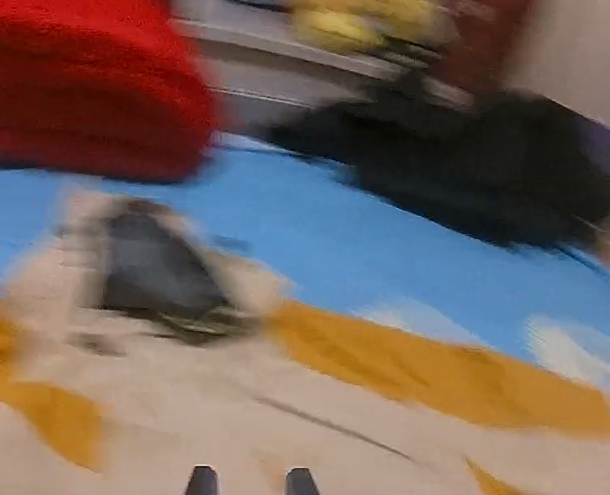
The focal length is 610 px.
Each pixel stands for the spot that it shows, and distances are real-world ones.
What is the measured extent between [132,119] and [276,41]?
663 mm

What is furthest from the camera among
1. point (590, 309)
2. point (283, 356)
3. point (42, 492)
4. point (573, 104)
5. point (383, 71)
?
point (573, 104)

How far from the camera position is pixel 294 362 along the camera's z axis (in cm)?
52.6

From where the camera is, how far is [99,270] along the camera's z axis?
0.48 metres

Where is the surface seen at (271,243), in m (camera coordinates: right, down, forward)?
(-0.040, -0.005, 0.744)

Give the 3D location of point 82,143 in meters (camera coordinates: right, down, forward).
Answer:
(-0.282, -0.140, 0.736)

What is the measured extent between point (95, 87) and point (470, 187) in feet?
2.13

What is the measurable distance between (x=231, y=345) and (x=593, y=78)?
1544 millimetres

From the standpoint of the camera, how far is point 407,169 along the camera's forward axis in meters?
1.07

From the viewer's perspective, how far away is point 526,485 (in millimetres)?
481

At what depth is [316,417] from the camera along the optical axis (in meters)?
0.48

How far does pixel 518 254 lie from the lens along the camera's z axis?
3.285 feet

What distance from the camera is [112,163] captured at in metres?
0.76

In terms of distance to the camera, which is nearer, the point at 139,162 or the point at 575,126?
the point at 139,162

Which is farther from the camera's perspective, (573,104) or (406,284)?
(573,104)

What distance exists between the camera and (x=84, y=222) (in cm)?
54.5

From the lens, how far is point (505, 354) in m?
0.67

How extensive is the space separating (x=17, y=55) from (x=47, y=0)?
0.08 m

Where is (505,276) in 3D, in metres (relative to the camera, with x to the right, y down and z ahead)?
(0.307, 0.037, 0.891)

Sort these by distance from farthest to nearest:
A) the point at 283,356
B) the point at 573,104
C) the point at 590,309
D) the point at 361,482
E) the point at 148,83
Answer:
the point at 573,104 → the point at 590,309 → the point at 148,83 → the point at 283,356 → the point at 361,482

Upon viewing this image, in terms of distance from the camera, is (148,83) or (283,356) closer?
(283,356)

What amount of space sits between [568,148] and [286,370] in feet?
2.66

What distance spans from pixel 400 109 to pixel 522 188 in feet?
0.90
